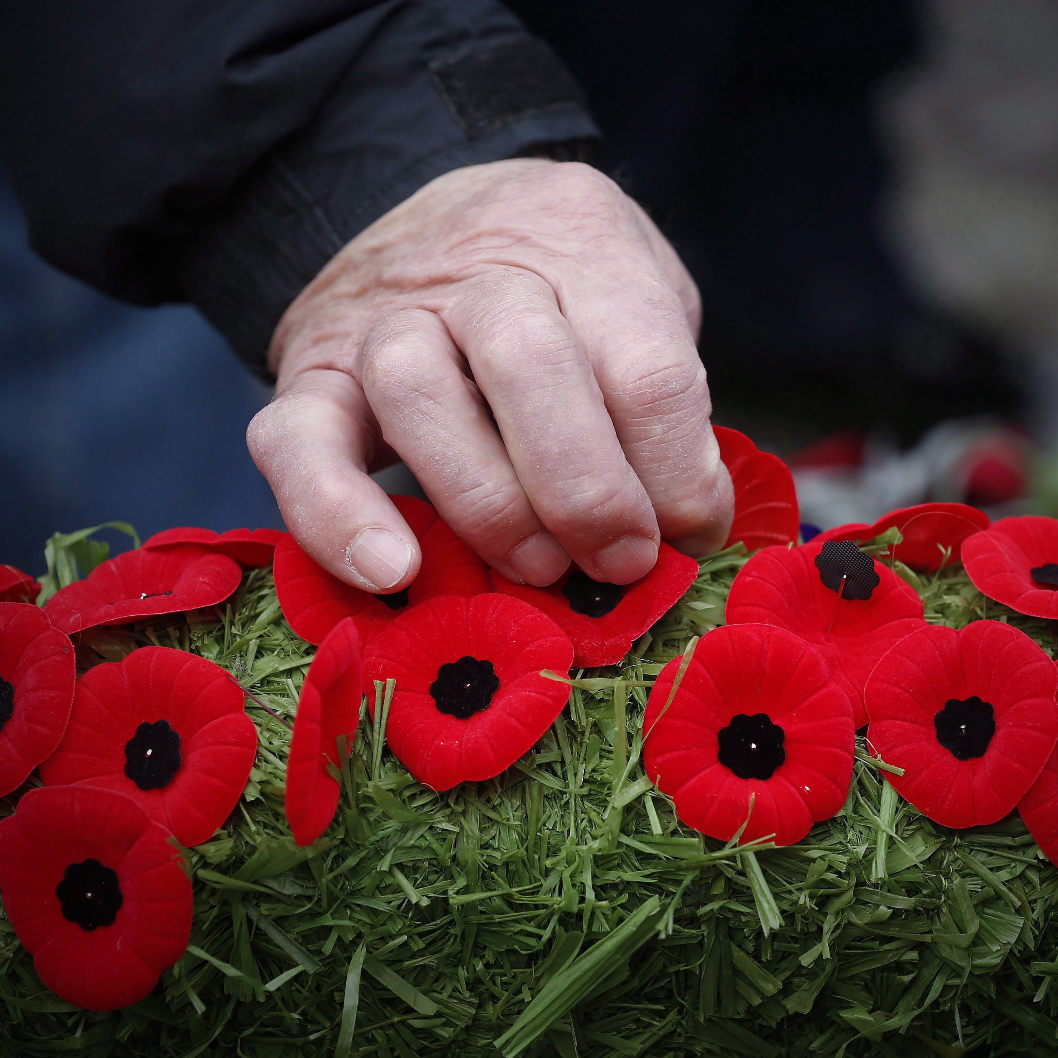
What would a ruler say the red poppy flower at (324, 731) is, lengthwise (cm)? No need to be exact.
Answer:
4 cm
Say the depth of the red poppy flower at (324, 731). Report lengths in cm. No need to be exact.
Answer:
21 cm
